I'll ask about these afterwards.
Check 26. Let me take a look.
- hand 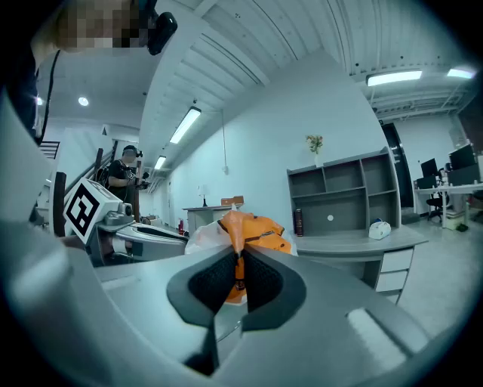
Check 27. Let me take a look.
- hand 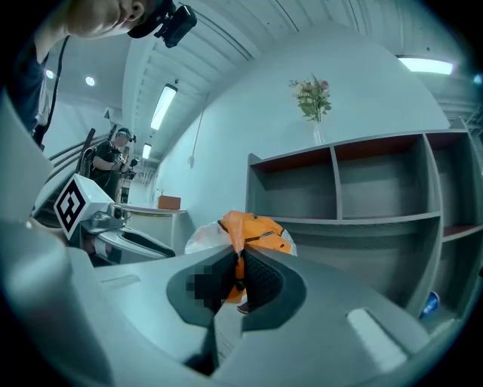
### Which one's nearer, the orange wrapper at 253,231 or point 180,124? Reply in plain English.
The closer one is the orange wrapper at 253,231.

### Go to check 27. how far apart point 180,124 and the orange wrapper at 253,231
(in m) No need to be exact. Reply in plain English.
Estimated: 3.13m.

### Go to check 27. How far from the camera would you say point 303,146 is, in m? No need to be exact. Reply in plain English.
0.45m.

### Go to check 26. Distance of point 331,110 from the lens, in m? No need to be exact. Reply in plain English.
That's 0.81m.

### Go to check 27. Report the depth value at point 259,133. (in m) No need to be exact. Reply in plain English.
Around 0.65m.

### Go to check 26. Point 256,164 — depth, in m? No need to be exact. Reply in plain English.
Somewhere near 1.43m.

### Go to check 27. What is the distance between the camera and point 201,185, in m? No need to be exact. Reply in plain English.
Estimated at 1.04m.

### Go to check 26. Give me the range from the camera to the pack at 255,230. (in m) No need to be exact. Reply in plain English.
0.11m from the camera.

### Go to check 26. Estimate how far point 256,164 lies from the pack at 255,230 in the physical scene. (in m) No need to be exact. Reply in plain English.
About 1.39m, straight-line.

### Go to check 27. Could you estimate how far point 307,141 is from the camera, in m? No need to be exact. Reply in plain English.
Its depth is about 0.44m.

